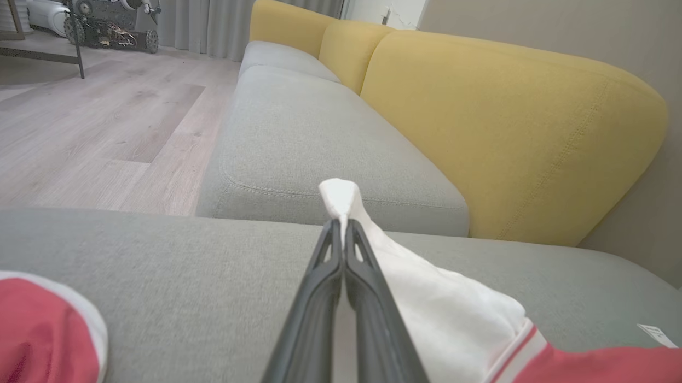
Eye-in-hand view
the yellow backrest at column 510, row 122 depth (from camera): 59.5 centimetres
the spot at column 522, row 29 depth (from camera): 92.4 centimetres
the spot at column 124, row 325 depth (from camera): 17.3 centimetres
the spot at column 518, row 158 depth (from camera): 56.6 centimetres
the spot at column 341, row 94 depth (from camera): 112.0 centimetres
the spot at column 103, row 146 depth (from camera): 100.7 centimetres
